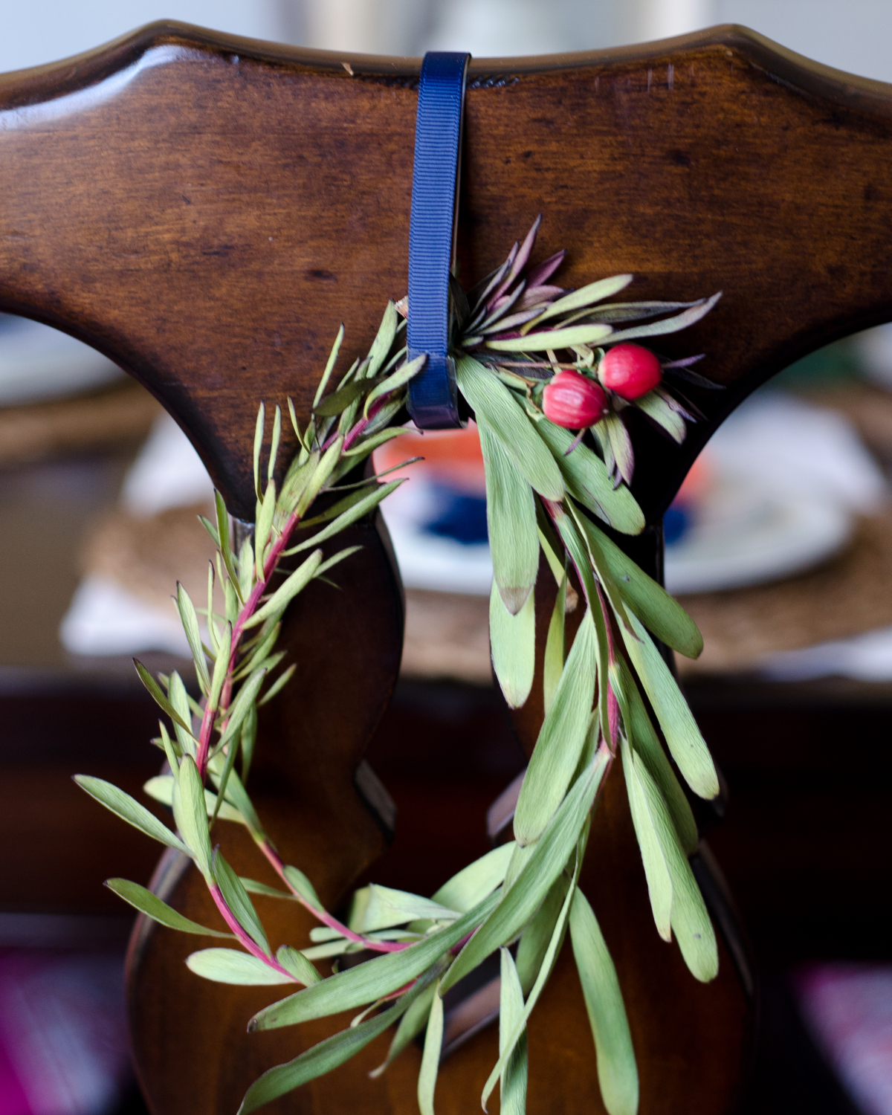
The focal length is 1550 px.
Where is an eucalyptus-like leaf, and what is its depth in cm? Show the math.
Location: (539, 981)
Endpoints: (485, 1108), (588, 823)
Span in the image = sqrt((588 - 485)^2 + (1108 - 823)^2) = 303 px
True span: about 6.5 cm
Distance = focal length * true span / span in the image = 1550 * 6.5 / 303 = 33.3 cm
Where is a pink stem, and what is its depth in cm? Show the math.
Location: (325, 912)
Endpoints: (258, 843), (401, 951)
Span in the image = sqrt((401 - 258)^2 + (951 - 843)^2) = 179 px
True span: about 4.3 cm
Distance = focal length * true span / span in the image = 1550 * 4.3 / 179 = 37.2 cm
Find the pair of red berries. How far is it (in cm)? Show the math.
Location: (590, 397)
Endpoints: (545, 414), (657, 359)
Span in the image = sqrt((657 - 545)^2 + (414 - 359)^2) = 125 px
True span: about 2.5 cm
Distance = focal length * true span / span in the image = 1550 * 2.5 / 125 = 31.0 cm
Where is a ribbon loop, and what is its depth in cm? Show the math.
Location: (435, 238)
Endpoints: (428, 428), (438, 53)
Span in the image = sqrt((438 - 428)^2 + (428 - 53)^2) = 375 px
True span: about 7.7 cm
Distance = focal length * true span / span in the image = 1550 * 7.7 / 375 = 31.8 cm
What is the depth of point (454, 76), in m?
0.316
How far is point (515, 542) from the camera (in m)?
0.315
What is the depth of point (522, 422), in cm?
32.0
